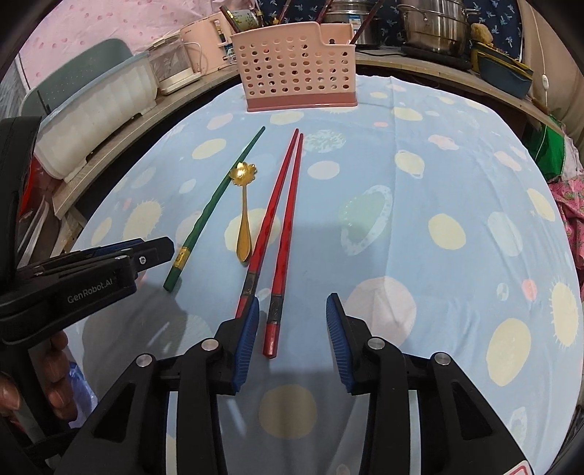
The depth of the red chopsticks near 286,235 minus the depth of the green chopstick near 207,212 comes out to -3.2 cm.
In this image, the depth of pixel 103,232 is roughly 23.0 cm.
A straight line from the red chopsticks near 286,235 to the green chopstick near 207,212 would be 8.5 cm long.
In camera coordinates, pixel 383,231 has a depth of 16.0 cm.
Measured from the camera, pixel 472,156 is 19.6 cm away.
